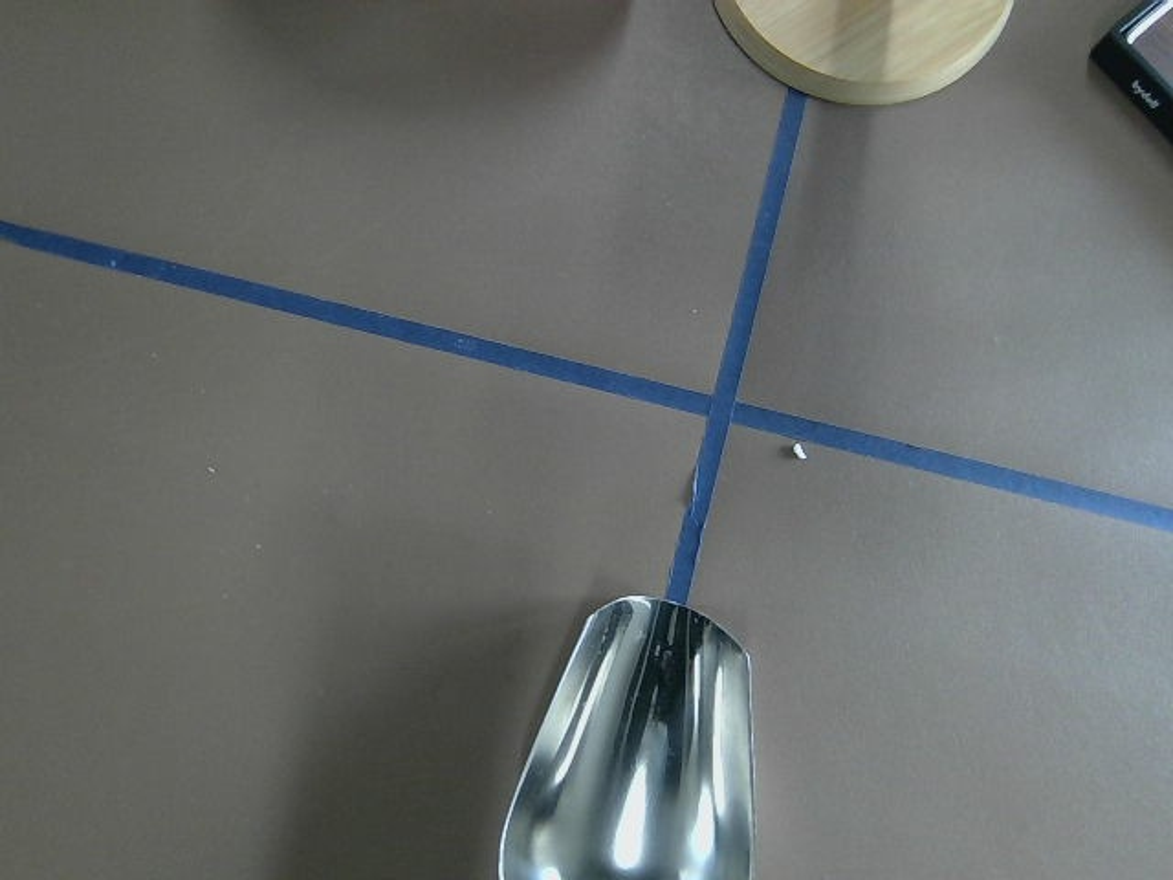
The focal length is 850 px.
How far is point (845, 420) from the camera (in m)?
0.384
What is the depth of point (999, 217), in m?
0.398
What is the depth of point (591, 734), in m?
0.343
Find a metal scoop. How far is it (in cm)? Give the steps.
Position in the image: (636, 780)
Edge pixels: (537, 738), (750, 738)
Size in pixels = 750 - 537 = 213 px
Actual size: about 8.9 cm
Depth = focal length * actual size / size in pixels = 850 * 8.9 / 213 = 35.5 cm
